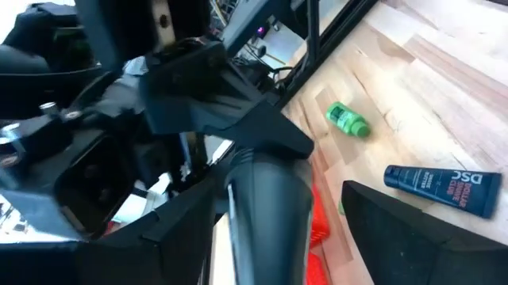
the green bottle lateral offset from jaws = right: 0.14 m
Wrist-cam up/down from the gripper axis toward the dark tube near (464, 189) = down
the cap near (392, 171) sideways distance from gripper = right: 0.16 m
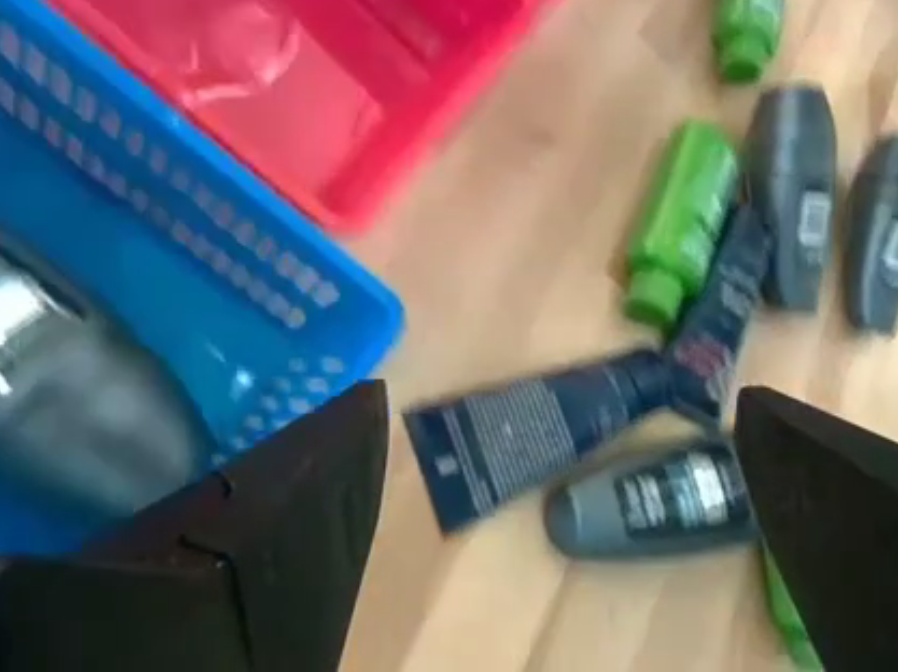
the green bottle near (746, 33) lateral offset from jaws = right: 0.12 m
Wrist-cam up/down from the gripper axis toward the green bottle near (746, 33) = up
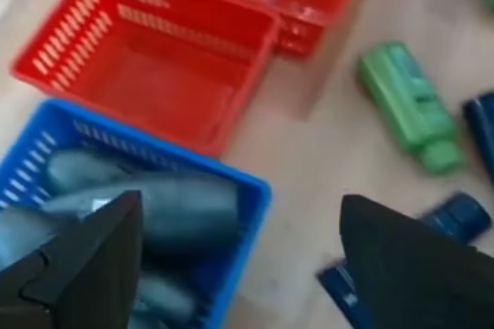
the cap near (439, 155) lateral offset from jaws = right: 0.15 m
